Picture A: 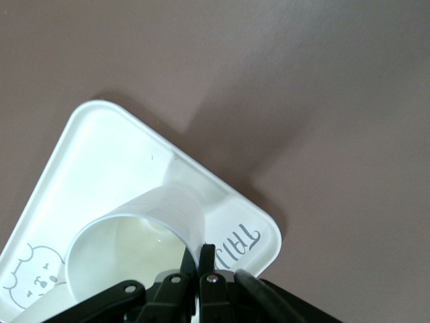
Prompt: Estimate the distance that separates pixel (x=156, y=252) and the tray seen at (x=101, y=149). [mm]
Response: 107

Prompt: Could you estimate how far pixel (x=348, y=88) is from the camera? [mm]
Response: 201

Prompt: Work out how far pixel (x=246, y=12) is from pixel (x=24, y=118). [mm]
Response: 220

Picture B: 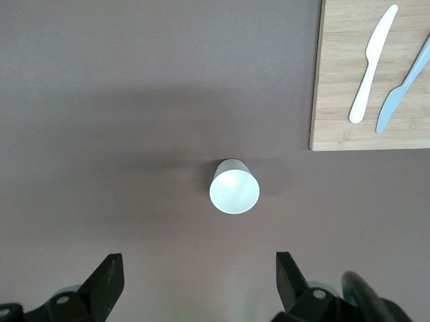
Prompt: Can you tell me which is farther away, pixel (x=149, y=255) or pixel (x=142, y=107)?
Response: pixel (x=149, y=255)

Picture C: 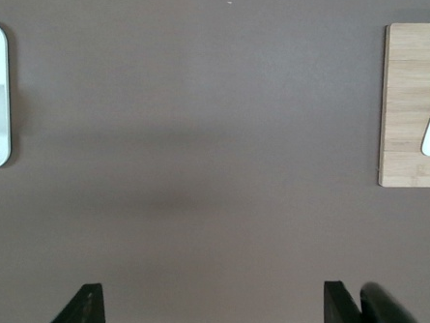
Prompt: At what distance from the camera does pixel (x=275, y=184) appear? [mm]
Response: 575

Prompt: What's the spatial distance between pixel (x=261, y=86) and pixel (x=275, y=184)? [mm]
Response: 152

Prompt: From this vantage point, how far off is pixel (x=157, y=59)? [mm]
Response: 553

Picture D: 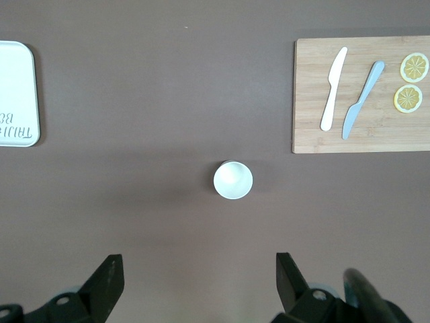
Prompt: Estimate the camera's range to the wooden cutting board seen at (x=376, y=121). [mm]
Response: 561

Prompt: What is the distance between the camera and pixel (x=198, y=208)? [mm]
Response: 611

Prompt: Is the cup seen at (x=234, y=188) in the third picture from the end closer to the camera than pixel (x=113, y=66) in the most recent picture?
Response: yes

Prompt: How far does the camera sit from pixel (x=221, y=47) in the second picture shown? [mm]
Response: 408

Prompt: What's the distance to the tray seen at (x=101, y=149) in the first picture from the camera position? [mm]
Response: 238

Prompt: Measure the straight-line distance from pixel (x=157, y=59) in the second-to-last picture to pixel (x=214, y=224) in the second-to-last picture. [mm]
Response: 266

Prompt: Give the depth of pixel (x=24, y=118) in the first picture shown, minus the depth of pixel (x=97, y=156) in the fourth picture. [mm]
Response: -347

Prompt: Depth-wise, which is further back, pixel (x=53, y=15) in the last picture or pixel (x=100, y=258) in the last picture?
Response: pixel (x=100, y=258) in the last picture

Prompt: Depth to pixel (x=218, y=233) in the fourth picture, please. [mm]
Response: 623

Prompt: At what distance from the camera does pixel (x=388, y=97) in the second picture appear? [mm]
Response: 417

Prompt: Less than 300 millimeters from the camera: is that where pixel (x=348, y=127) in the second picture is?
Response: no

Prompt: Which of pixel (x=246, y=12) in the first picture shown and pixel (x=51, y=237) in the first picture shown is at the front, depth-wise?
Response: pixel (x=246, y=12) in the first picture shown

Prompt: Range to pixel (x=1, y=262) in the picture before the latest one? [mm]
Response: 623

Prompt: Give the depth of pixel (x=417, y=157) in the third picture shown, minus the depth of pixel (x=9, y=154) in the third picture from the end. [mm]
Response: 71

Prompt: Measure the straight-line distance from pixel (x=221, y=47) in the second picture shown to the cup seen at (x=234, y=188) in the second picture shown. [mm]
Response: 238

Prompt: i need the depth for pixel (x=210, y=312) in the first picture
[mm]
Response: 88

